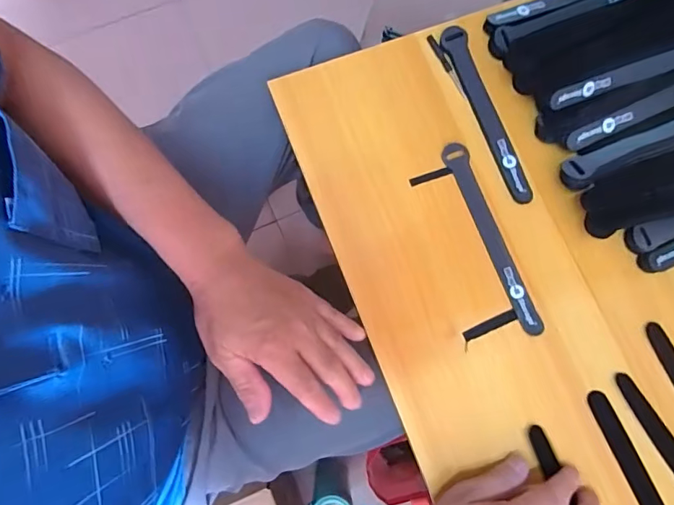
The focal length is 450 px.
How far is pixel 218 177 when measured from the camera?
528mm

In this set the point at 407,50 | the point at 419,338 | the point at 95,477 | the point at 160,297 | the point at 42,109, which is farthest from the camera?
the point at 407,50

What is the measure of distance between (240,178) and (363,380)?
0.279 meters

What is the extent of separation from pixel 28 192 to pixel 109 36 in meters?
1.013

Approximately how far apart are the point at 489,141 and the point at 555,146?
0.211 ft

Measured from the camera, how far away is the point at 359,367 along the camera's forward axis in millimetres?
389

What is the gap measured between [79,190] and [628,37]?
1.664 ft

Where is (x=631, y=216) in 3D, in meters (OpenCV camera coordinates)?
(0.263, -0.033, 0.404)

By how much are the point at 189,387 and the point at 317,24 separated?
0.405m

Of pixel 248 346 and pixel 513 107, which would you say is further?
pixel 513 107

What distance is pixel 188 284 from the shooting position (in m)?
0.350

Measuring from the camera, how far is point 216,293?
1.132ft

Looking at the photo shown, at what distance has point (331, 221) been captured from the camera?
444 millimetres

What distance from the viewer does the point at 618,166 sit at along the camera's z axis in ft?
1.375

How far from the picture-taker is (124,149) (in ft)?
1.123

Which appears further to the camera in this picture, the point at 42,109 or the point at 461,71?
the point at 461,71

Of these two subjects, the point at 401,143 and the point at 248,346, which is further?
the point at 401,143

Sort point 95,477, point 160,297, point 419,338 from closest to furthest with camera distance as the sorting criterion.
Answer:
point 95,477, point 160,297, point 419,338

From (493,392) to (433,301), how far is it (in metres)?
0.098

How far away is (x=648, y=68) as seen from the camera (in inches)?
17.27

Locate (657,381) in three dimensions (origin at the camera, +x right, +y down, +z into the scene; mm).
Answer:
(292, 118, 411)

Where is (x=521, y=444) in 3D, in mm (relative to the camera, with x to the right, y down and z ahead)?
(164, 172, 402)

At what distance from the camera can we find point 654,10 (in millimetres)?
433
